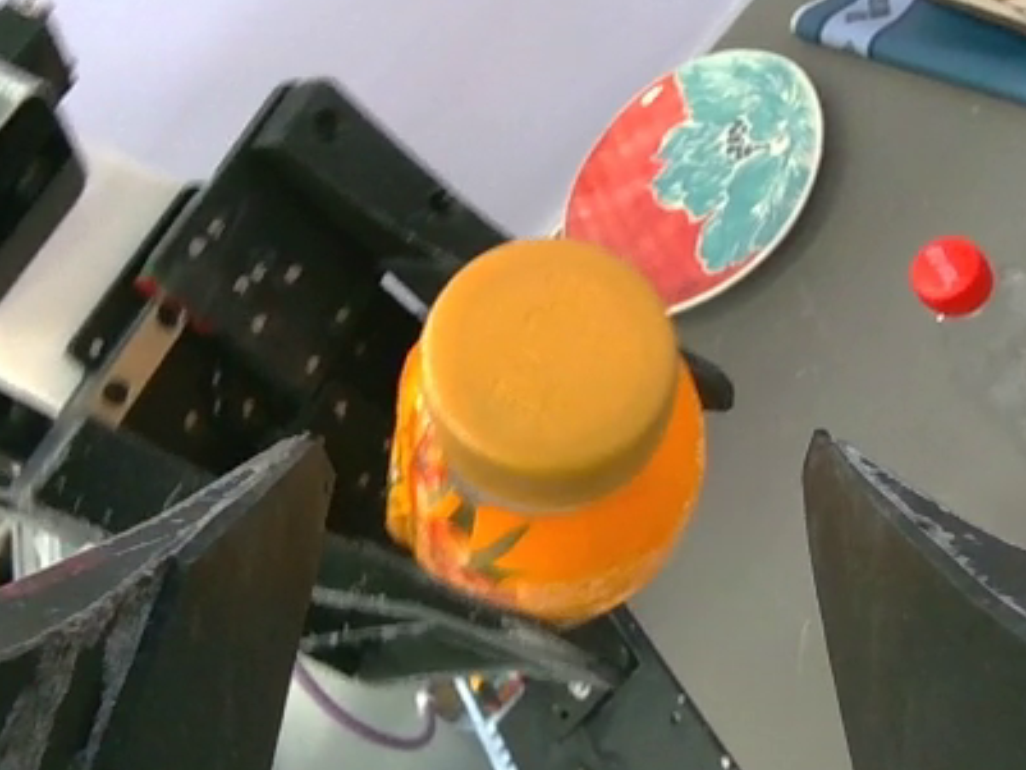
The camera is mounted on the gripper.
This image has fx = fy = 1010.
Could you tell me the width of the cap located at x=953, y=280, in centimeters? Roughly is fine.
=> Probably around 3 centimeters.
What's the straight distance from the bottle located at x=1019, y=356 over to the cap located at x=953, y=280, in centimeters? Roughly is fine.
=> The distance is about 6 centimeters.
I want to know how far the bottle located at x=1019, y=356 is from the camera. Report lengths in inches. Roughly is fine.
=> Looks like 17 inches.
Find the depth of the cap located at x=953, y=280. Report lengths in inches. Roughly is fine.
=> The depth is 15 inches.
